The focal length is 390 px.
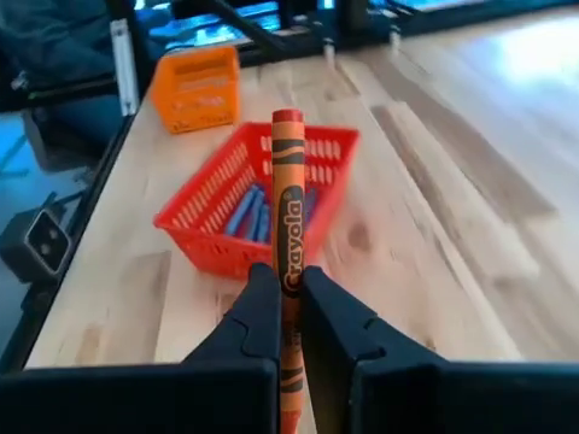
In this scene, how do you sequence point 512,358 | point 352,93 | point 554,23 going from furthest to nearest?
point 554,23 > point 352,93 > point 512,358

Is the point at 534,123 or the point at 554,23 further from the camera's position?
the point at 554,23

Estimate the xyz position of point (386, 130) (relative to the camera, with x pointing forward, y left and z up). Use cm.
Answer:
(44.0, -10.6, 9.5)

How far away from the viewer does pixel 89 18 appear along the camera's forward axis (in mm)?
1132

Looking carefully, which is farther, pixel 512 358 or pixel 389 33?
pixel 389 33

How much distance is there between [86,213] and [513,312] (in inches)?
14.90

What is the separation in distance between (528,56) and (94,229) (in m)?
0.581

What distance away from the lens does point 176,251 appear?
330 mm

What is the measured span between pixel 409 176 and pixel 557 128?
0.163m

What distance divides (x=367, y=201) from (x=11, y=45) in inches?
26.18

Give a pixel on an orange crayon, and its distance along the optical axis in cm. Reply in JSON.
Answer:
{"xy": [286, 229], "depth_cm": 9.8}

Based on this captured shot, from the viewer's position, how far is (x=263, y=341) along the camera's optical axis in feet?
0.211

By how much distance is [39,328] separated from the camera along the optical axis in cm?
28.0

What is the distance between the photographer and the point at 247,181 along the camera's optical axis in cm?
37.5

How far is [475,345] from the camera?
0.783ft

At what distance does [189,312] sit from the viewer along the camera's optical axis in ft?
0.915

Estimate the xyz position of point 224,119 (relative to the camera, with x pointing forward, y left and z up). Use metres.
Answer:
(0.491, 0.083, 0.123)

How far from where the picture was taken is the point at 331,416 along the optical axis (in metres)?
0.072
